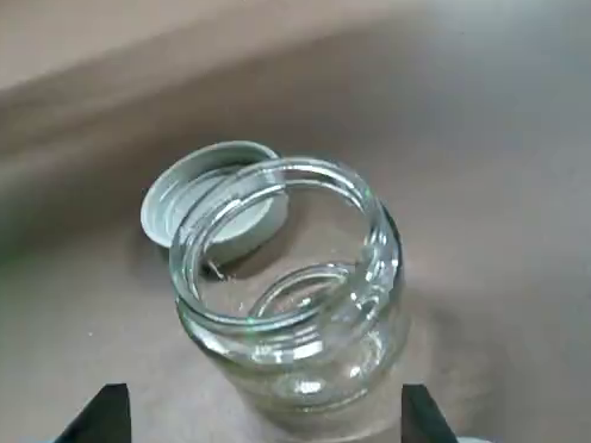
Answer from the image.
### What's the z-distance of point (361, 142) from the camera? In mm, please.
286 mm

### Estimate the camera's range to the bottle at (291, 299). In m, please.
0.219 m

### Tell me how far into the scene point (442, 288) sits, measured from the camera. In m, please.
0.202 m

